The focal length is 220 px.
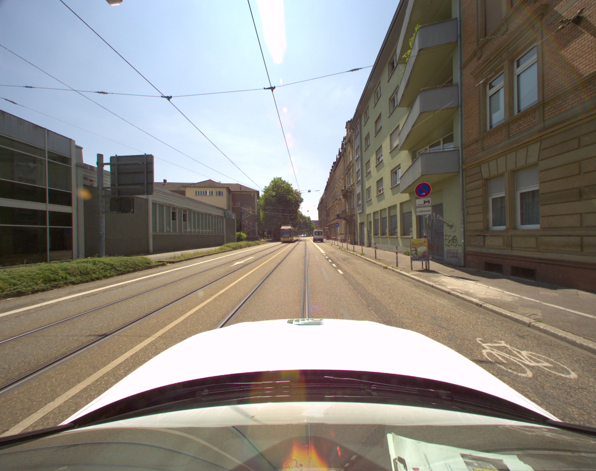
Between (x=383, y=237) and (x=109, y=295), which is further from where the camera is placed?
(x=383, y=237)

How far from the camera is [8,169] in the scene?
490 inches

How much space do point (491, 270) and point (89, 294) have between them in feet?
42.7

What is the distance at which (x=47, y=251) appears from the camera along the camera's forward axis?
37.8 feet

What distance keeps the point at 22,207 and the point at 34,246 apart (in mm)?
2130

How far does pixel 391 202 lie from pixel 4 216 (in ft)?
78.3

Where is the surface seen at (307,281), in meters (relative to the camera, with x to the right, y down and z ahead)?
(0.16, 1.51, 7.20)

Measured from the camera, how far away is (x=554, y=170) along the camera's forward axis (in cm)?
594

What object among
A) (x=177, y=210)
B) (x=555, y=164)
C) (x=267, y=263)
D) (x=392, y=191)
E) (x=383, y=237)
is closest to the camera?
(x=555, y=164)

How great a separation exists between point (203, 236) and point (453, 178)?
1092 inches

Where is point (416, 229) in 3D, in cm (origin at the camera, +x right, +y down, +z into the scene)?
(691, -30, 1353)

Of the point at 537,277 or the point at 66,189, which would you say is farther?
the point at 66,189

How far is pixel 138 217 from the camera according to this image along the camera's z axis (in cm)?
1794

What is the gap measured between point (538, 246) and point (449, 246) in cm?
392

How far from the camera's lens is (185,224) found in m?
25.1

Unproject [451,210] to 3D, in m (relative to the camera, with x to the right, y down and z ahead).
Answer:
(6.78, -1.06, 10.11)

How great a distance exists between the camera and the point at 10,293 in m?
6.09

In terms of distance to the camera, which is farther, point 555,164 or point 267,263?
point 267,263

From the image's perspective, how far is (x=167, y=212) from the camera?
71.3 ft

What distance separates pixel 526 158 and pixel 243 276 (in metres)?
9.82

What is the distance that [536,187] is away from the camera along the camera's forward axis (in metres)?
6.46

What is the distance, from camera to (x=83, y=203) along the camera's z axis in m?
13.4

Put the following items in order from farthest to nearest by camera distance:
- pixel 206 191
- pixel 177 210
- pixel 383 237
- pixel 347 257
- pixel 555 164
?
pixel 206 191 > pixel 177 210 > pixel 383 237 > pixel 347 257 > pixel 555 164
